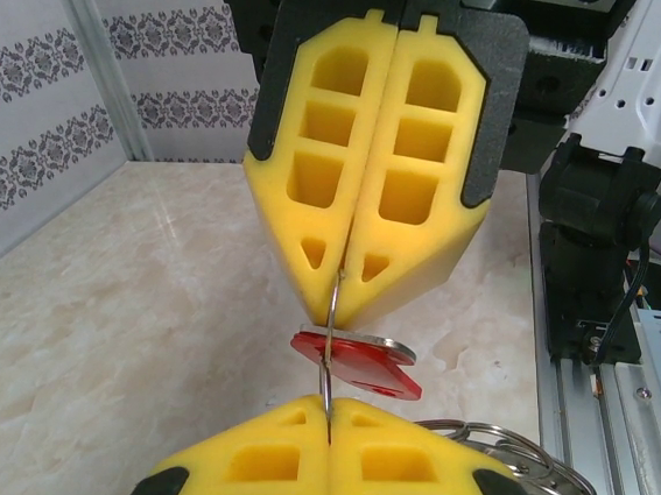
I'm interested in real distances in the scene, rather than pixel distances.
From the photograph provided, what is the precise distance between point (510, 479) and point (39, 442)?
45.2 centimetres

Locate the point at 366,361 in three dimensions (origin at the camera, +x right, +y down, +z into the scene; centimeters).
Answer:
(0.8, 2.4, 9.6)

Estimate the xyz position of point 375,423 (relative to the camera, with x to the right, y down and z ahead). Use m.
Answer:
(0.008, 0.030, 0.079)

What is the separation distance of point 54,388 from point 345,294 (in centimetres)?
46.0

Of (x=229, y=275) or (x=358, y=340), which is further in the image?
(x=229, y=275)

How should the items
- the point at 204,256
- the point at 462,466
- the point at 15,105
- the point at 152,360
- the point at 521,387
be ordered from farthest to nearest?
1. the point at 15,105
2. the point at 204,256
3. the point at 152,360
4. the point at 521,387
5. the point at 462,466

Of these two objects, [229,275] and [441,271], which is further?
[229,275]

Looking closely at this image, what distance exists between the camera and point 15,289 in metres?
0.581

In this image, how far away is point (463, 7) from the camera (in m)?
0.093

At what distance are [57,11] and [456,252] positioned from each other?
0.904 metres

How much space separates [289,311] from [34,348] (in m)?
0.280

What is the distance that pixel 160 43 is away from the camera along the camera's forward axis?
794 millimetres

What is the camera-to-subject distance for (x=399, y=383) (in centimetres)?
10.7

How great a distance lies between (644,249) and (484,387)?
0.572ft

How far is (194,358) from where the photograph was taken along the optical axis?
44.8cm

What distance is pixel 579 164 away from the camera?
37.1 centimetres

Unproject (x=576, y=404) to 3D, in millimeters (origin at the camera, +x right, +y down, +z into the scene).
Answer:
(194, 124, 358)

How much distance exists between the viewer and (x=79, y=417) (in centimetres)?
40.7

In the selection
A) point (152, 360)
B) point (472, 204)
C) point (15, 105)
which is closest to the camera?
point (472, 204)

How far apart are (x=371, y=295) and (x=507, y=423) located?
0.318m

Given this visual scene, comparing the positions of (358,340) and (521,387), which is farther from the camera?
(521,387)

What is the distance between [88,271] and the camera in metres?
0.592

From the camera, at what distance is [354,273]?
3.53 inches
